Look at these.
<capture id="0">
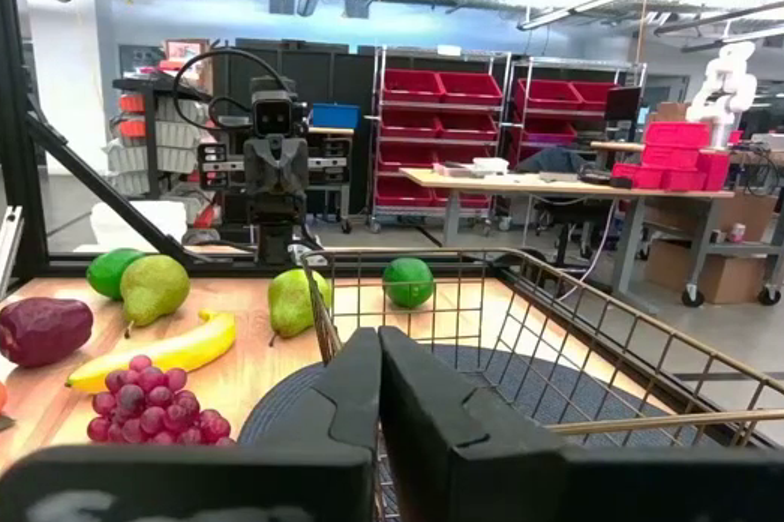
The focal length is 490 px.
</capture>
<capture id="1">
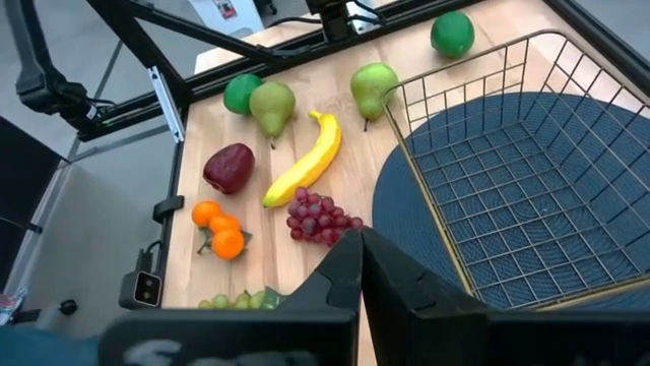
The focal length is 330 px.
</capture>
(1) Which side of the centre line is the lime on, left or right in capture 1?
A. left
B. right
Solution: B
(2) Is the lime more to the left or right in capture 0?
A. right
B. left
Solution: B
